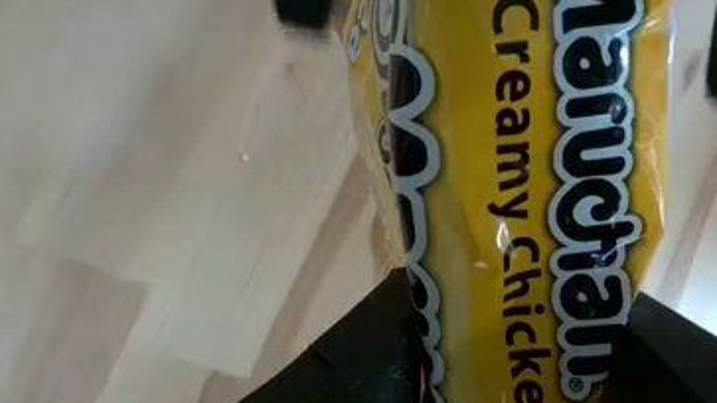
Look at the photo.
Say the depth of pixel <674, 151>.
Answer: 28.6 cm
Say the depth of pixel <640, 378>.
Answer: 7.4 cm
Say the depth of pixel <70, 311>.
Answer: 22.4 cm
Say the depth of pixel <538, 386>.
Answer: 8.3 cm
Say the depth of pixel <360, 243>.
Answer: 24.8 cm
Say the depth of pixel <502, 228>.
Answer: 7.6 cm
